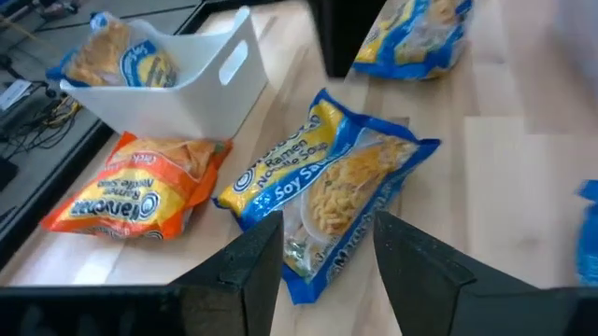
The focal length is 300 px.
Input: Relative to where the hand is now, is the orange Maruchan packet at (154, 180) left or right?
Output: Left.
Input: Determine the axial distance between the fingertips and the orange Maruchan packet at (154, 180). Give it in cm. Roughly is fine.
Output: ~14 cm.
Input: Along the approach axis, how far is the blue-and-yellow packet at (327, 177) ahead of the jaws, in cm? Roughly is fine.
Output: ~9 cm.
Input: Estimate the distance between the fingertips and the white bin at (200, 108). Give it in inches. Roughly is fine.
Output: ~8 in.
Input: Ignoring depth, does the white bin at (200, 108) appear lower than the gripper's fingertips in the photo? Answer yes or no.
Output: No.
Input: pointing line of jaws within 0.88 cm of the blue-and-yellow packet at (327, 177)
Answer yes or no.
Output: No.
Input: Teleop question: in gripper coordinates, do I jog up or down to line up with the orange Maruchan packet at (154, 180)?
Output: Down.
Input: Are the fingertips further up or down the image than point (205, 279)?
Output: Up.
